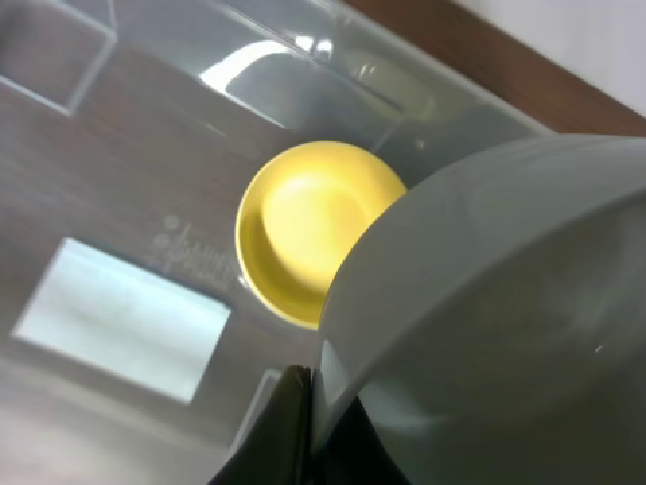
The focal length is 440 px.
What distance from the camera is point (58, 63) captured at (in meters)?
0.301

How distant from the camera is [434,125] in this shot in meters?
0.263

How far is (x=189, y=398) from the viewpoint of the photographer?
0.995 ft

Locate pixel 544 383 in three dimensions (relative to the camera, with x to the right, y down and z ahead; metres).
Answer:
(0.071, 0.045, 0.142)

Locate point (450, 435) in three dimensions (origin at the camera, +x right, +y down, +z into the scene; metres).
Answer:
(0.041, 0.062, 0.140)

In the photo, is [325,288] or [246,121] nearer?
[325,288]

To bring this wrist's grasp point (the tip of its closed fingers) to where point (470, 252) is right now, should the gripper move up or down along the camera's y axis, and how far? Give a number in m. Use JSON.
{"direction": "up", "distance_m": 0.033}

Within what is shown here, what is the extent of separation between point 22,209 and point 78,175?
42 mm

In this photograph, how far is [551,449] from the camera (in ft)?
0.457

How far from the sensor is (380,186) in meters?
0.282

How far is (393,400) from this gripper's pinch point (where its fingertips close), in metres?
0.052

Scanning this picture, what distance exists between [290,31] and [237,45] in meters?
0.128

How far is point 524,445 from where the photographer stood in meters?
0.140

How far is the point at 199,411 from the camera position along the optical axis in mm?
304

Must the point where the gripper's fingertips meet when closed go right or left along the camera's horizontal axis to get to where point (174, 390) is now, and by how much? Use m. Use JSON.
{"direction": "left", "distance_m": 0.101}

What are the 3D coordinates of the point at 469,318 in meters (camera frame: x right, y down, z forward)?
(0.044, 0.023, 0.133)

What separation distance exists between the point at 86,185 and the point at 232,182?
101 millimetres

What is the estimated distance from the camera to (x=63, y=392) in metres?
0.284

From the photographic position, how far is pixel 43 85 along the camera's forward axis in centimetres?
29.7

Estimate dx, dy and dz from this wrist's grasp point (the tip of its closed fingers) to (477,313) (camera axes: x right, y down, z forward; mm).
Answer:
(49, -13, 38)

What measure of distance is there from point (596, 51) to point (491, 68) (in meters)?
0.121

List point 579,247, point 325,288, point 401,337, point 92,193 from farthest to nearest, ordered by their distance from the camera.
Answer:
point 92,193 > point 325,288 > point 579,247 > point 401,337

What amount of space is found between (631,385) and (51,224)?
0.326 m

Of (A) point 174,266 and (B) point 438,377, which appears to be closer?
(B) point 438,377

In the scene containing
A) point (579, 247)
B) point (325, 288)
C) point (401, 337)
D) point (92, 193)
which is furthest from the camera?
point (92, 193)

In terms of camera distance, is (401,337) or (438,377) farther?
(438,377)

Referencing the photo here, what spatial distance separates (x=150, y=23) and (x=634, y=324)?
1.130ft
